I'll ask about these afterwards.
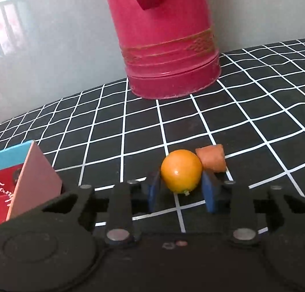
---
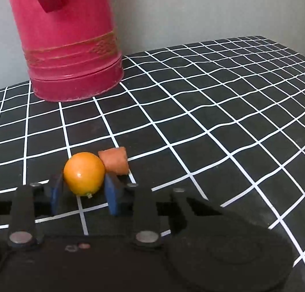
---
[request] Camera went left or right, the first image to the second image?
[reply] right
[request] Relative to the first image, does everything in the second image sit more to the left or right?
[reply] left
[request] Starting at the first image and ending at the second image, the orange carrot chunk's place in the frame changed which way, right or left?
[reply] left
